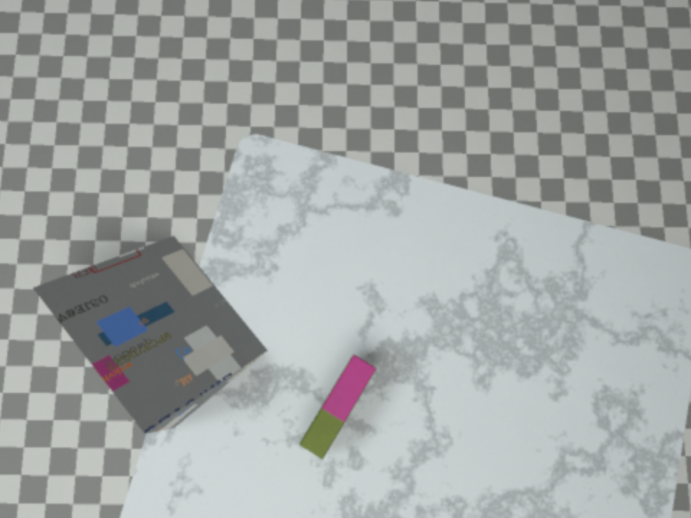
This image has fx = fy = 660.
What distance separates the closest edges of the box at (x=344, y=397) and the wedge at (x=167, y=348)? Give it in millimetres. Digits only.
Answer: 44
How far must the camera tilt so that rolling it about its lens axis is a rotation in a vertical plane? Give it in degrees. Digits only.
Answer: 77
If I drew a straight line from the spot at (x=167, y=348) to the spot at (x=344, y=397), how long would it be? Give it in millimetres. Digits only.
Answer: 99
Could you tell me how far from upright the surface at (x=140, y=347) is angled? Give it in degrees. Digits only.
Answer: 45
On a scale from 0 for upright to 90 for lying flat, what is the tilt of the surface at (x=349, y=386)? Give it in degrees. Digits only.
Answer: 90
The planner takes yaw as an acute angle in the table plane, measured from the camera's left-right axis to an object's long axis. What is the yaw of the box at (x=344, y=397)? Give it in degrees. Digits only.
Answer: 59
